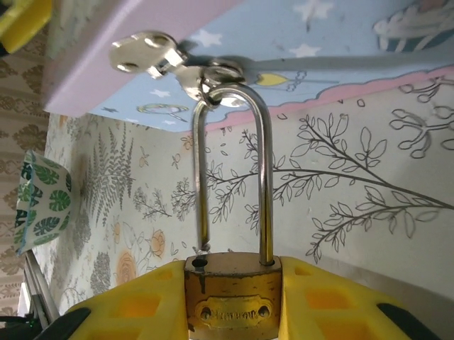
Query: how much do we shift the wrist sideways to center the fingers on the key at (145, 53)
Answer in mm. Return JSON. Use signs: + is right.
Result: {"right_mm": -21}
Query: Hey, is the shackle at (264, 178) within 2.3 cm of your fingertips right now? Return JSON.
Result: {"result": false}
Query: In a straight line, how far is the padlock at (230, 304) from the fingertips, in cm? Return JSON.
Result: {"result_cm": 1.6}
